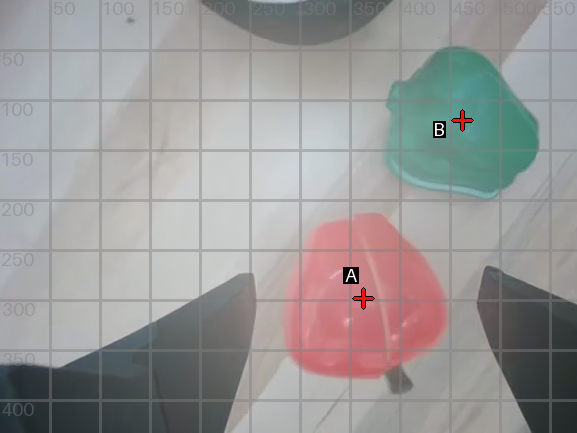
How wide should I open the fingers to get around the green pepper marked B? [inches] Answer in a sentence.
It's about 1.9in across.
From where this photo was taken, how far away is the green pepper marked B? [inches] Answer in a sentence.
It's roughly 5.0in from the lens.
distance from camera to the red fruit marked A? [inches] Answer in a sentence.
That's 4.9in.
